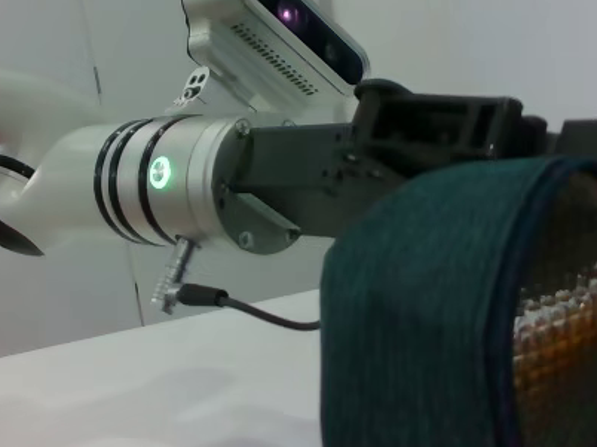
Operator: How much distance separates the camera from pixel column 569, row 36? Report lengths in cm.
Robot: 77.4 cm.
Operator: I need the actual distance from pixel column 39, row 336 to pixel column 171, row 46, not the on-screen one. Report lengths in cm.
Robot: They're about 52.6 cm apart.
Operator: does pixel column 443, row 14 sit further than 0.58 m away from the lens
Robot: Yes.
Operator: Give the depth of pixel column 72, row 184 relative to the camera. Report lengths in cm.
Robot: I'd estimate 38.4 cm.
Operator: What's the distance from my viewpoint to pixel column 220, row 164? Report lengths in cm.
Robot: Maybe 32.3 cm.
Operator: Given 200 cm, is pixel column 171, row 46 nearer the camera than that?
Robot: Yes.
